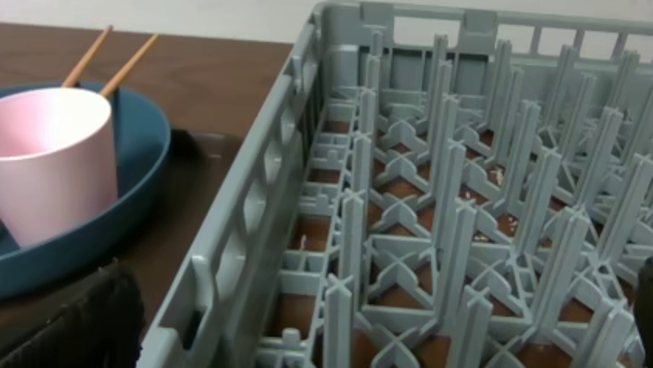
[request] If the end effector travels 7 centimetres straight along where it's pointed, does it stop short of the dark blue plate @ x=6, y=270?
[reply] yep
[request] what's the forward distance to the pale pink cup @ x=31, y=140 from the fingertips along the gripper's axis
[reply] roughly 19.7 centimetres
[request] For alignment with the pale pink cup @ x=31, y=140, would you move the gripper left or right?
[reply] left
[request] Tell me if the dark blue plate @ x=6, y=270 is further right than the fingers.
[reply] nope
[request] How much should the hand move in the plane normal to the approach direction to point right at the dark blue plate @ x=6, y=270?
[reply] left: 18.6 centimetres and down: 10.1 centimetres
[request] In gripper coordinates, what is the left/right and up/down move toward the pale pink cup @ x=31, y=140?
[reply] left: 21.1 centimetres and down: 6.6 centimetres
